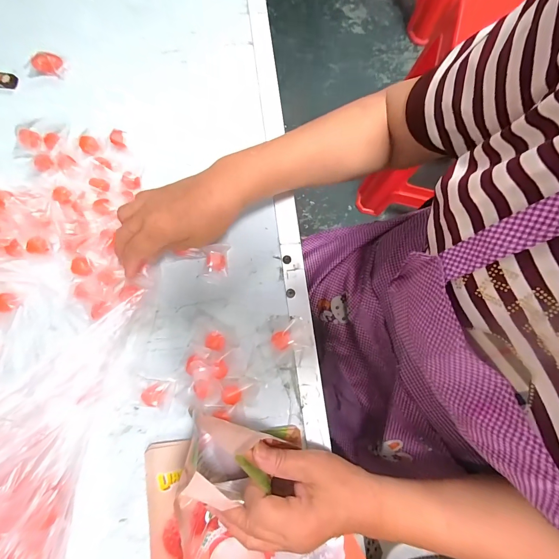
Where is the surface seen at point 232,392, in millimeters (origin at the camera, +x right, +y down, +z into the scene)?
(-46, 112, 297)

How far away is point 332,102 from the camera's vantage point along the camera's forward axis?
1182 mm

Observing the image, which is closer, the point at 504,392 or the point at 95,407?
the point at 504,392

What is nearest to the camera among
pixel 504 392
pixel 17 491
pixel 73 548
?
pixel 504 392

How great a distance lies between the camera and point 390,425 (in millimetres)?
364

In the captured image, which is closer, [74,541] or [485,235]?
[485,235]

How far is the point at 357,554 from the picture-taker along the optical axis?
28.9cm

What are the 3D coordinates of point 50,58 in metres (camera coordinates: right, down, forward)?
(-0.285, -0.276, 0.373)

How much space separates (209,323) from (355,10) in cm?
154.9

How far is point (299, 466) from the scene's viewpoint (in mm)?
259

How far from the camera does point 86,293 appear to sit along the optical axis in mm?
319

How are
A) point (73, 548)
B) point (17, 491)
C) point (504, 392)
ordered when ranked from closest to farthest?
point (504, 392) < point (17, 491) < point (73, 548)

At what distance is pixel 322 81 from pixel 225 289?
115.0 cm

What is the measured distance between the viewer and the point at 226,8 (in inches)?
15.81

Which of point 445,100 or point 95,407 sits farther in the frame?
point 95,407

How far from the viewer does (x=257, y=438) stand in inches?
9.95

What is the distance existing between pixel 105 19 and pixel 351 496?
623mm

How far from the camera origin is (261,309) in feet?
1.10

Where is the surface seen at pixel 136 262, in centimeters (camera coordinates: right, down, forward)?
(-14.8, -1.8, 31.0)

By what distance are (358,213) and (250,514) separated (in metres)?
0.93

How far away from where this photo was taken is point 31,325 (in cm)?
32.9

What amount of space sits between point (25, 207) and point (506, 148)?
1.459 feet

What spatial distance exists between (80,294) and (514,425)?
0.39 meters
